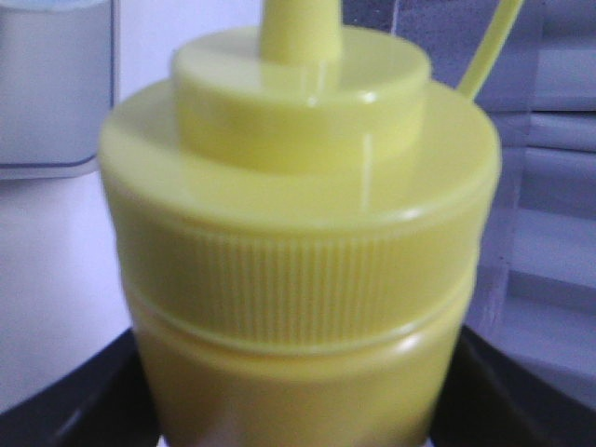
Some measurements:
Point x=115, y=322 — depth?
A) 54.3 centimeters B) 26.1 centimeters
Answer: B
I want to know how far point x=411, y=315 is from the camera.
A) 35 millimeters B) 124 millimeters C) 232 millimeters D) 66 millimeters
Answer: D
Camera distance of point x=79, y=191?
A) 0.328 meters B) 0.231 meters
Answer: B
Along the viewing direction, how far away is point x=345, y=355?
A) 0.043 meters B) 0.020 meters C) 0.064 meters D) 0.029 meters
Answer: C
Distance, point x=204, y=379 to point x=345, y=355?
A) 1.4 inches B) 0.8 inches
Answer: B
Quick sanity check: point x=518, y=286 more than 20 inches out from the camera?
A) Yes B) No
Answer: A
